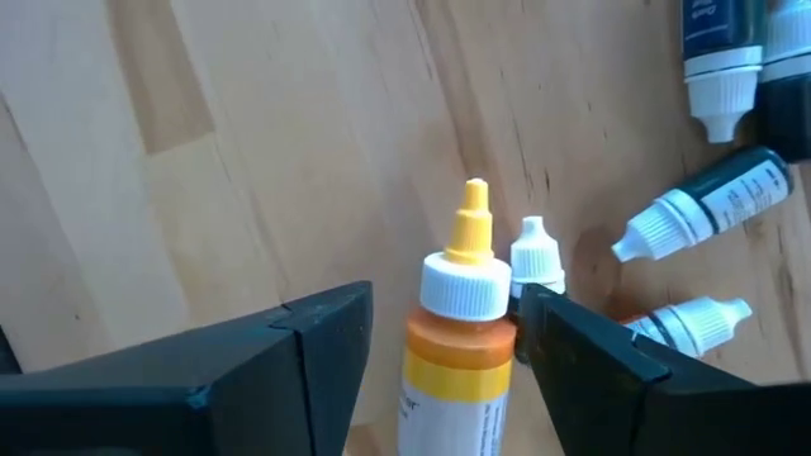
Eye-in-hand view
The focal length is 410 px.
- If a plate must go to the left of both the small bottle located at column 744, row 184 and the yellow cap located at column 469, row 251 in the image, which one must it go beside, the yellow cap located at column 469, row 251 or the small bottle located at column 744, row 184?
- the yellow cap
- If the small bottle located at column 744, row 184 got shoved away from the yellow cap located at column 469, row 251, would it move to the right from the camera's view?
- yes
